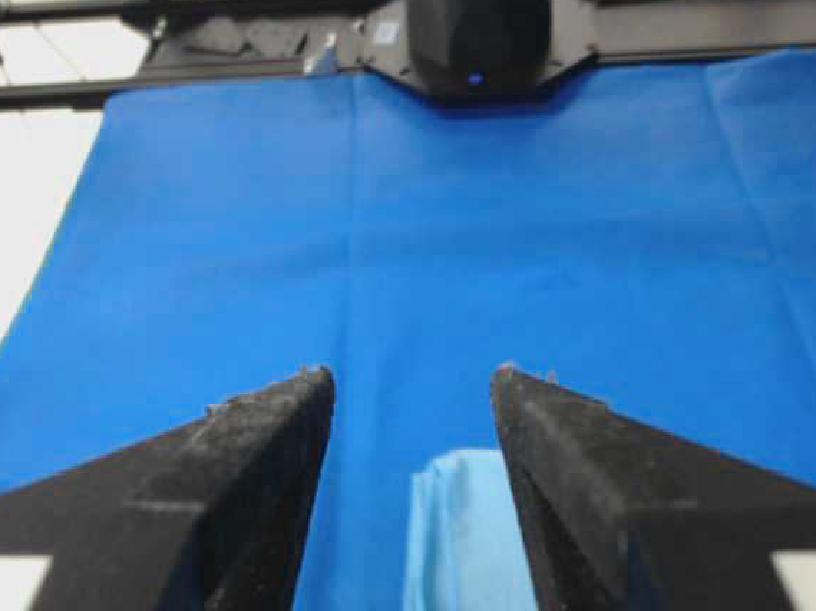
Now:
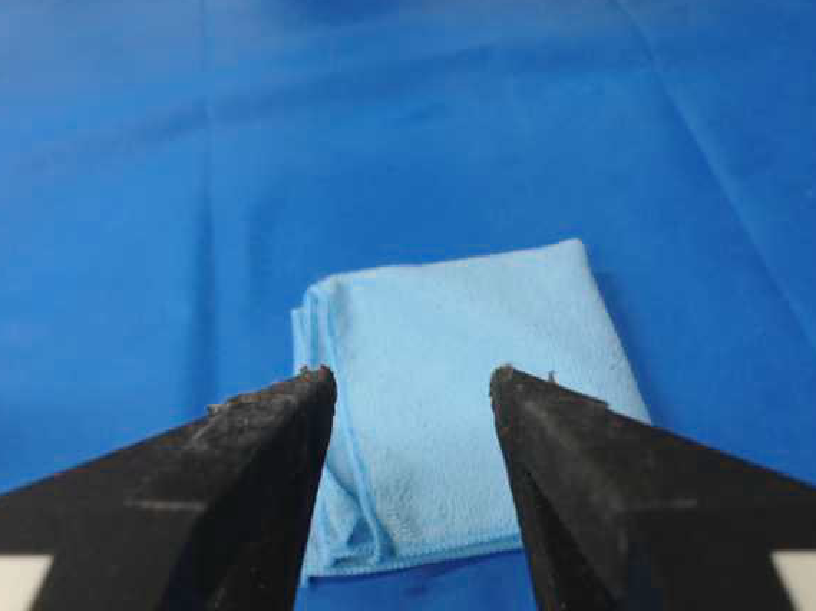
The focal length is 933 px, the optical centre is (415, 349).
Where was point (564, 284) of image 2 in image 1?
hidden
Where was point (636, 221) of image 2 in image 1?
[743, 431]
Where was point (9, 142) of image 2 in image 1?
[168, 252]
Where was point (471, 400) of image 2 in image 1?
hidden
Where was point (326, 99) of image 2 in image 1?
[461, 253]
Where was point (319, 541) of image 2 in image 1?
out of view
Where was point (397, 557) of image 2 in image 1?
out of view
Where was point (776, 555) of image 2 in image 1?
on the gripper
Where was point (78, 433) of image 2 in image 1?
hidden
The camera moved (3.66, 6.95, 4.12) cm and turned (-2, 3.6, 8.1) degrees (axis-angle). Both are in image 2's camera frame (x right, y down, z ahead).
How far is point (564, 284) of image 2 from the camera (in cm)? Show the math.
In image 1: hidden, so can't triangulate
Depth ≈ 43.0 cm
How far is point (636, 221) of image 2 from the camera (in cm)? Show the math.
In image 1: (743, 431)
Lens distortion: small
With the camera's turn undone = (743, 431) rotated by (2, -3.6, -8.1) degrees = (684, 355)
Disparity in y = 355 - 221 = 134 px
Pixels from centre = 355 - 349 = 6 px
Depth = (focal length * move down - pixels from centre * move ahead) / disparity = (933 * 6.95 - 6 * 4.12) / 134 = (6484.35 - 24.72) / 134 = 6459.63 / 134 = 48.2 cm
